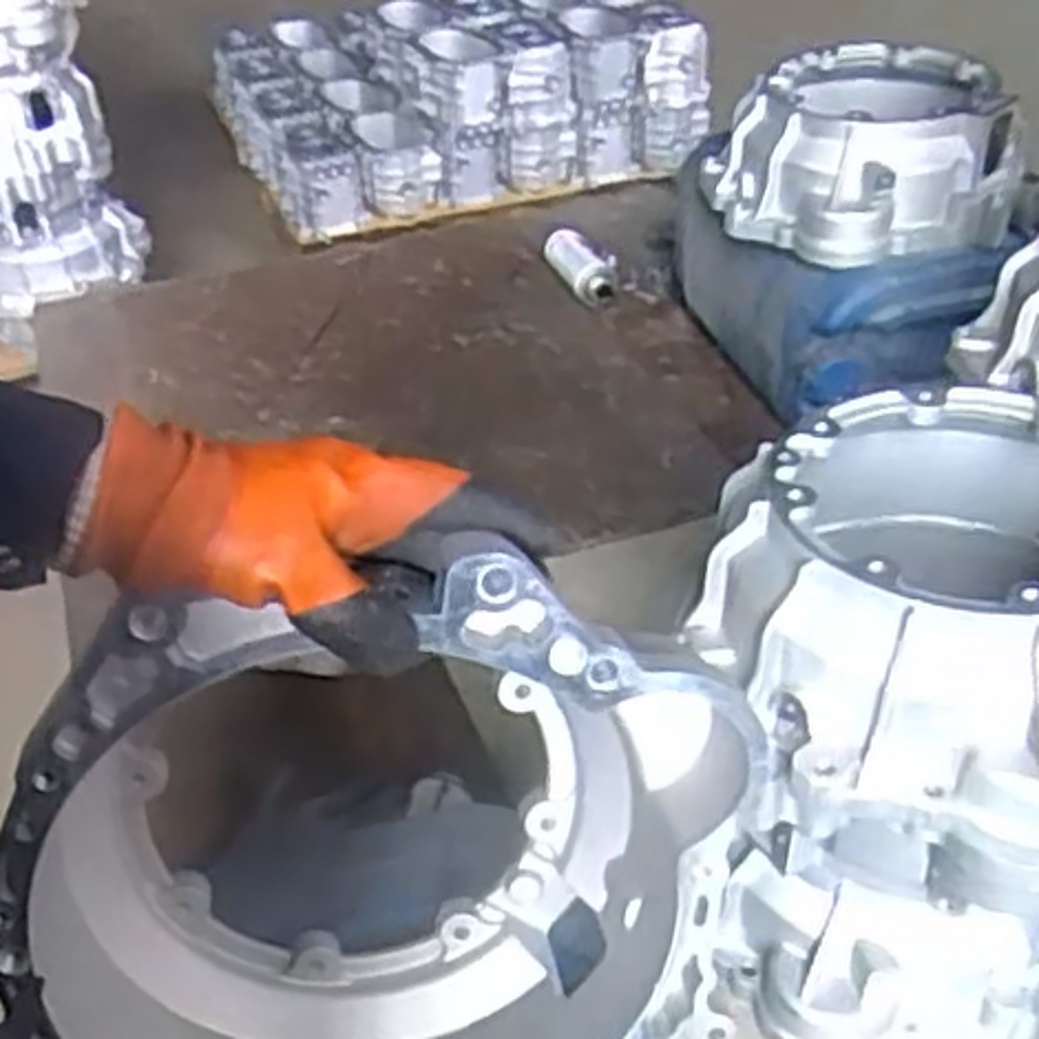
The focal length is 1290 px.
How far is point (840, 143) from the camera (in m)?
1.359
